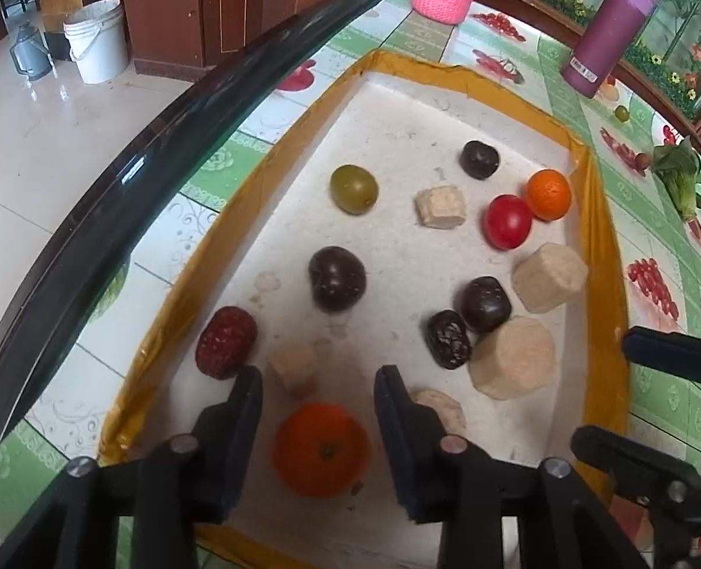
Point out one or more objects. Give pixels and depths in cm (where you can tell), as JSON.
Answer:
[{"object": "orange", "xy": [322, 451], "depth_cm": 10.8}, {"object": "leafy green vegetable", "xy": [679, 173]}]

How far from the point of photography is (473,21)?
1.331 ft

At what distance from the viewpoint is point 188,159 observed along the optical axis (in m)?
0.177

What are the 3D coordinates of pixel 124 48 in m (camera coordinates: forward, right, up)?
(1.170, -1.034, 1.125)

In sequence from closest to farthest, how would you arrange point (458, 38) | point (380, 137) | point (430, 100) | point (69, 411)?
1. point (69, 411)
2. point (380, 137)
3. point (430, 100)
4. point (458, 38)

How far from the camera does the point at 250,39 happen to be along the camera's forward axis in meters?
1.185

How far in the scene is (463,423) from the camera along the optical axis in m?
0.138

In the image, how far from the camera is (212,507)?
62 millimetres

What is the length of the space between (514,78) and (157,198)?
15.10 inches

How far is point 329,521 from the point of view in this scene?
120 mm

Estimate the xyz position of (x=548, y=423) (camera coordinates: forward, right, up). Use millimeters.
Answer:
(159, 106, -72)

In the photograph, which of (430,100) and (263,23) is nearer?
(430,100)

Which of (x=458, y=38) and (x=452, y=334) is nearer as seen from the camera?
(x=452, y=334)

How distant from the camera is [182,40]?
3.580 feet

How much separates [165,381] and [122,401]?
0.030 meters

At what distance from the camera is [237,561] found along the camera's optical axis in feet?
0.257

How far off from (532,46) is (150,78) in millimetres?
1581

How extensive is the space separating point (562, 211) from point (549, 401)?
12.2cm
